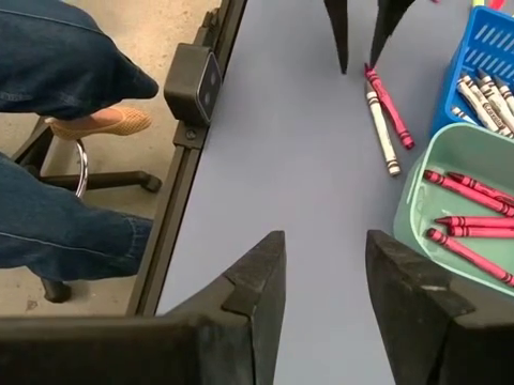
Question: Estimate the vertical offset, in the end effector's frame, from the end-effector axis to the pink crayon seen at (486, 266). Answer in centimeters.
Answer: down: 9.8

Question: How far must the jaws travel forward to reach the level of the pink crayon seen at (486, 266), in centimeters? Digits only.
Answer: 14.5

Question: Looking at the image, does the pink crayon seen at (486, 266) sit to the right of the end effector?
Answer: Yes.

